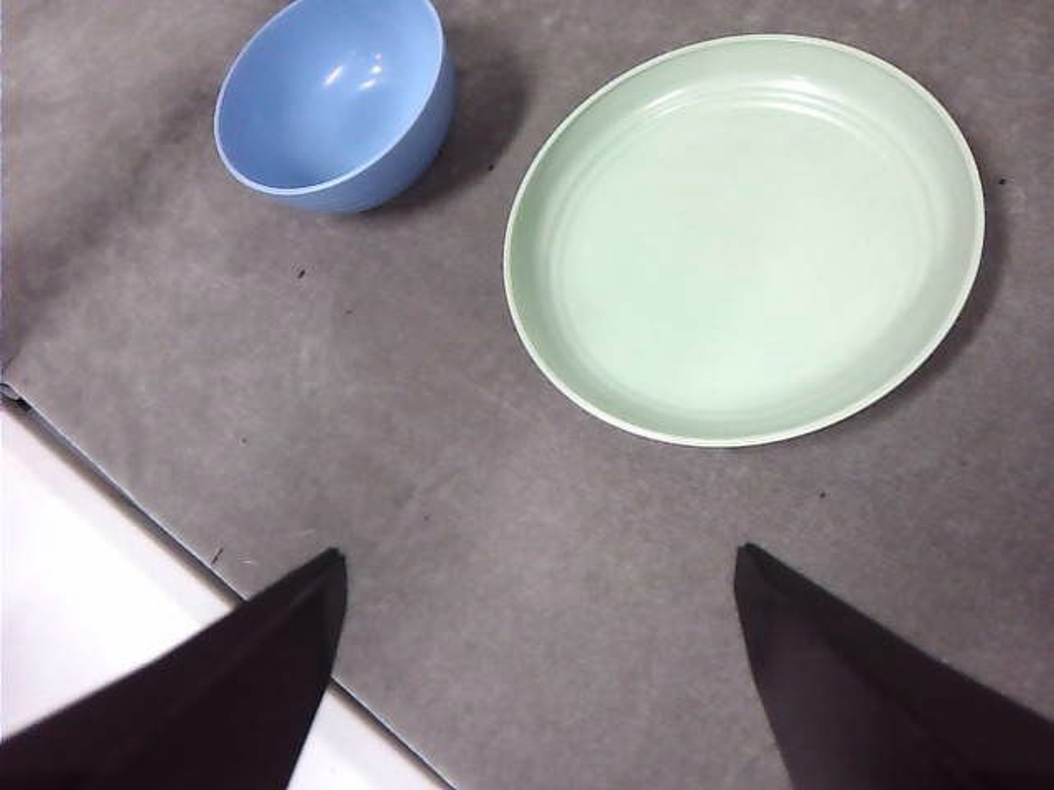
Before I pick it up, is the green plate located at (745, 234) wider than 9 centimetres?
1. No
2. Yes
2
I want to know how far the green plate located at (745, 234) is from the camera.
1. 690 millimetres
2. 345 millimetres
2
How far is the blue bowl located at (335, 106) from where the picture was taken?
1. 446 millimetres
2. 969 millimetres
1
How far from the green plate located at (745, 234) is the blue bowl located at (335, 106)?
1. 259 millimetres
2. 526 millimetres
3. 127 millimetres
1
